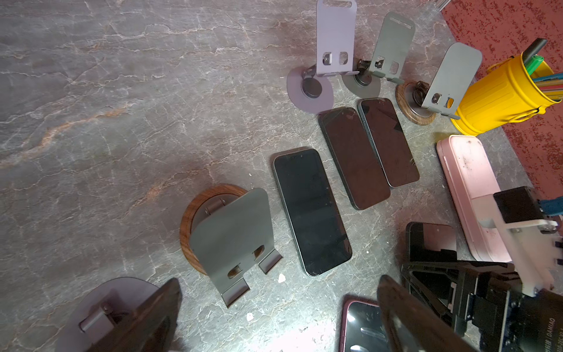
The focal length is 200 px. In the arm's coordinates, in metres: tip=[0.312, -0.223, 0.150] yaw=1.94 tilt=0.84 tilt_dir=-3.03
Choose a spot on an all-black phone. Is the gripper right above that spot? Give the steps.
All-black phone: pixel (308, 198)
Spot straight below the gripper: (245, 269)
Gap right in the picture ≈ 0.080 m
Gap up in the picture ≈ 0.075 m
Picture right, in the arm's axes = (cos(yaw), sin(yaw)) = (cos(1.94), sin(1.94)) = (-0.361, 0.933)
Picture up, in the arm's axes = (-sin(yaw), cos(yaw)) = (-0.933, -0.361)
Move = gap right * picture right + gap up * picture up = 0.080 * (-0.361, 0.933) + 0.075 * (-0.933, -0.361) = (-0.099, 0.048) m
Goal = tip + move = (0.312, -0.223) + (-0.099, 0.048) = (0.213, -0.175) m
Length of the move = sqrt((-0.099)^2 + 0.048^2) = 0.110 m
Lined up (within 0.02 m)? 0.110 >= 0.02, so no
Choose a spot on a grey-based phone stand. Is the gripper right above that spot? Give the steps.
Grey-based phone stand: pixel (386, 64)
Spot straight below the gripper: (245, 269)
Gap right in the picture ≈ 0.199 m
Gap up in the picture ≈ 0.270 m
Picture right, in the arm's axes = (cos(yaw), sin(yaw)) = (cos(1.94), sin(1.94)) = (-0.361, 0.933)
Picture up, in the arm's axes = (-sin(yaw), cos(yaw)) = (-0.933, -0.361)
Move = gap right * picture right + gap up * picture up = 0.199 * (-0.361, 0.933) + 0.270 * (-0.933, -0.361) = (-0.324, 0.088) m
Goal = tip + move = (0.312, -0.223) + (-0.324, 0.088) = (-0.012, -0.135) m
Length of the move = sqrt((-0.324)^2 + 0.088^2) = 0.336 m
Lined up (within 0.02 m)? 0.336 >= 0.02, so no
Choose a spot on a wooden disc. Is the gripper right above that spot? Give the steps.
Wooden disc: pixel (223, 188)
Spot straight below the gripper: (245, 269)
Gap right in the picture ≈ -0.027 m
Gap up in the picture ≈ 0.080 m
Picture right, in the arm's axes = (cos(yaw), sin(yaw)) = (cos(1.94), sin(1.94)) = (-0.361, 0.933)
Picture up, in the arm's axes = (-sin(yaw), cos(yaw)) = (-0.933, -0.361)
Move = gap right * picture right + gap up * picture up = -0.027 * (-0.361, 0.933) + 0.080 * (-0.933, -0.361) = (-0.065, -0.054) m
Goal = tip + move = (0.312, -0.223) + (-0.065, -0.054) = (0.247, -0.277) m
Length of the move = sqrt((-0.065)^2 + (-0.054)^2) = 0.085 m
Lined up (within 0.02 m)? 0.085 >= 0.02, so no
